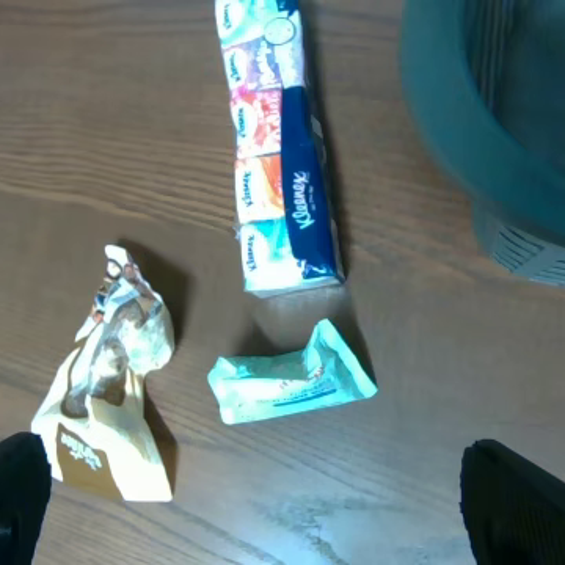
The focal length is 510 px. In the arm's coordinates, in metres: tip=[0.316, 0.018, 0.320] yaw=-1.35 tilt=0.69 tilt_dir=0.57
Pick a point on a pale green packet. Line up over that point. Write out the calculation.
Pale green packet: at (302, 382)
Spot straight below the gripper: (364, 400)
Offset right in the image ≈ -0.041 m
Offset up in the image ≈ 0.013 m
Image right, in the arm's axes = (cos(yaw), sin(yaw)) = (cos(-1.35), sin(-1.35)) = (0.219, -0.976)
Image up, in the arm's axes = (-sin(yaw), cos(yaw)) = (0.976, 0.219)
Move = offset right * image right + offset up * image up = -0.041 * (0.219, -0.976) + 0.013 * (0.976, 0.219) = (0.004, 0.043) m
Goal = tip + move = (0.316, 0.018) + (0.004, 0.043) = (0.320, 0.061) m
Length of the move = sqrt(0.004^2 + 0.043^2) = 0.043 m
Already lined up (within 0.02 m)? 0.043 >= 0.02, so no
